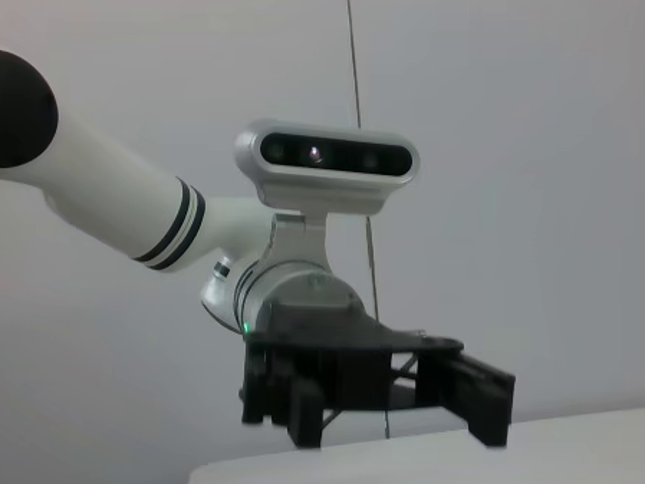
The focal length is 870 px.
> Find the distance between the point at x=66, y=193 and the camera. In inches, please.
Estimated at 19.2 in.
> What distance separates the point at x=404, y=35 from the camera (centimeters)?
Roughly 83.6 cm from the viewpoint.
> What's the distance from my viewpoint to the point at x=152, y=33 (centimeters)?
That's 81.8 cm.
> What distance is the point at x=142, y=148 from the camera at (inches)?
32.4 in.
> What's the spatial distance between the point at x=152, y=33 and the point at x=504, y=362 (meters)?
Approximately 0.462 m.
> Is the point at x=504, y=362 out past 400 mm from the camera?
yep
